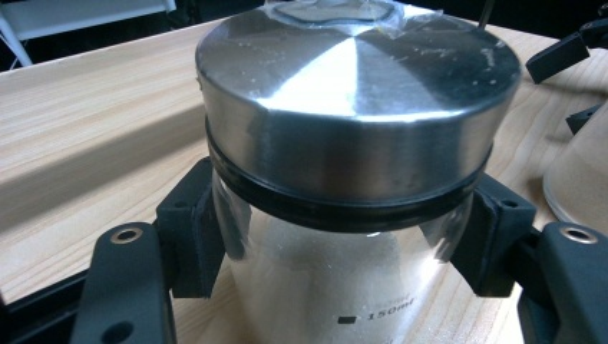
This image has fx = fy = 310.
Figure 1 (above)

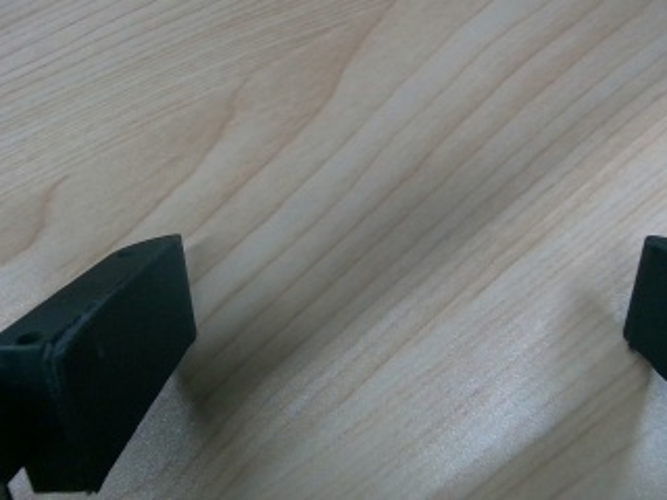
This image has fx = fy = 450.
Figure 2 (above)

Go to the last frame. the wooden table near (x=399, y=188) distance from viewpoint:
92 millimeters
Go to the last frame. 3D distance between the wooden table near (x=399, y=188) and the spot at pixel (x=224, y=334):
44 millimeters
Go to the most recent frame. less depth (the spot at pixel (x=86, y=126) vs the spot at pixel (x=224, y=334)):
the spot at pixel (x=224, y=334)
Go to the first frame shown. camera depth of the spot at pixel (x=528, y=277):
71 millimeters
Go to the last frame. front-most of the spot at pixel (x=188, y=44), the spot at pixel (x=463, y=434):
the spot at pixel (x=463, y=434)
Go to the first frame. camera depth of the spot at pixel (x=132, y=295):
55 millimeters
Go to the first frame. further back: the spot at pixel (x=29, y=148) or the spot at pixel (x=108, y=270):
the spot at pixel (x=29, y=148)
